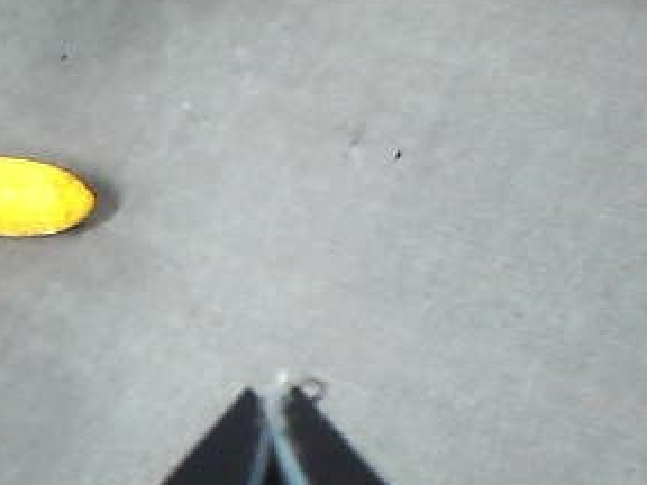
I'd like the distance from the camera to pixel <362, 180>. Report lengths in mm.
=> 509 millimetres
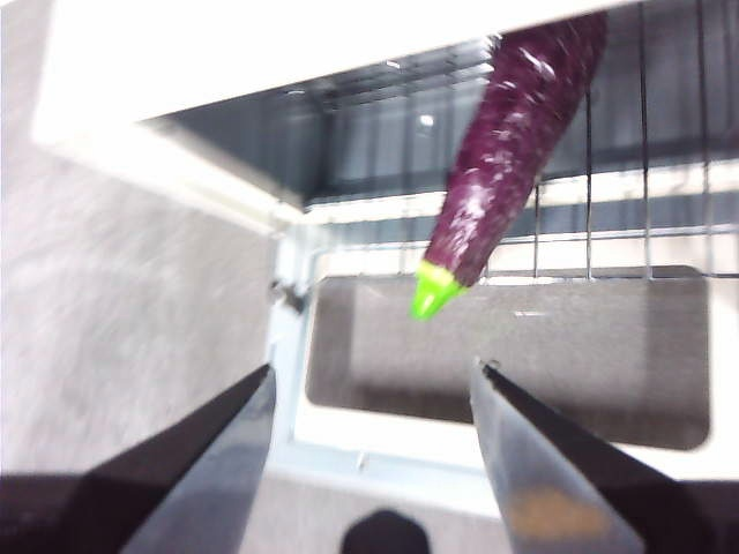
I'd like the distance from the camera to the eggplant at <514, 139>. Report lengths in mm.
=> 212 millimetres
